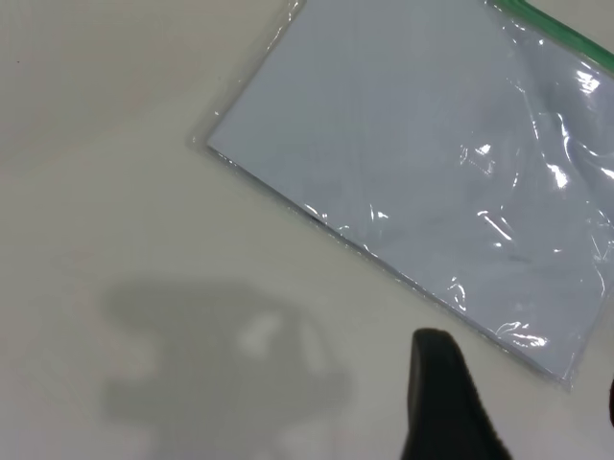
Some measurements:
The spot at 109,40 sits 16.2 in from the camera.
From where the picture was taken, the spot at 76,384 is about 14.9 in away.
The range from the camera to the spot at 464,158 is 17.1 in.
